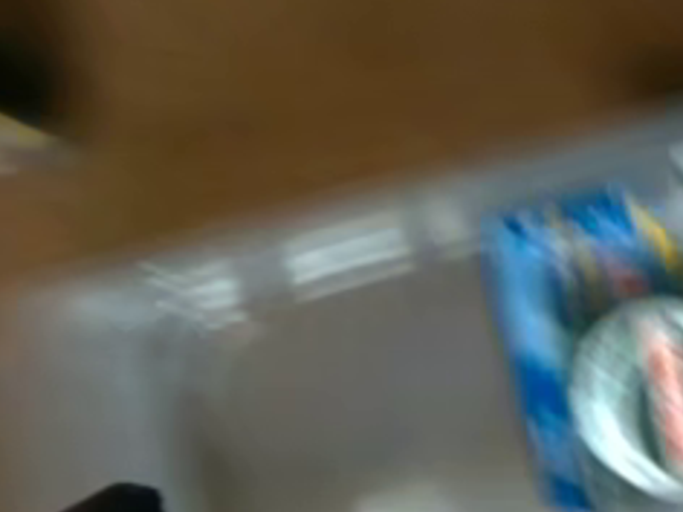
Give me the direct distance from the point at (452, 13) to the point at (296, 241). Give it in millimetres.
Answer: 101
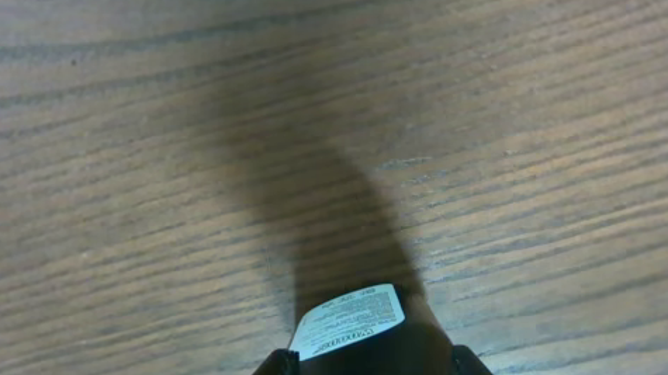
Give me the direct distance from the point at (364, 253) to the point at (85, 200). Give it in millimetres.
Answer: 112
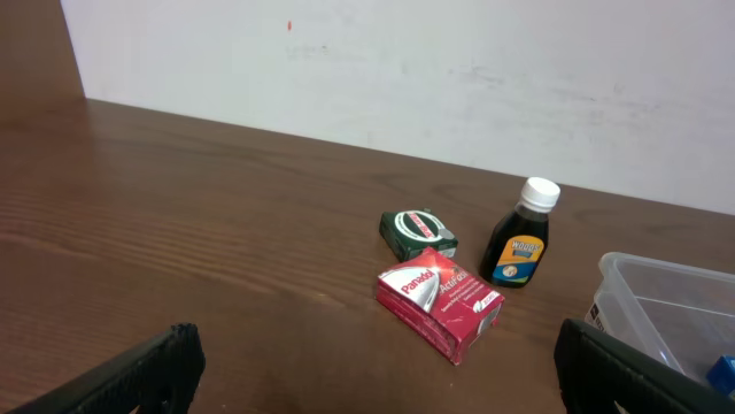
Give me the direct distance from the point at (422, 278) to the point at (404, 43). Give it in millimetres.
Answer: 359
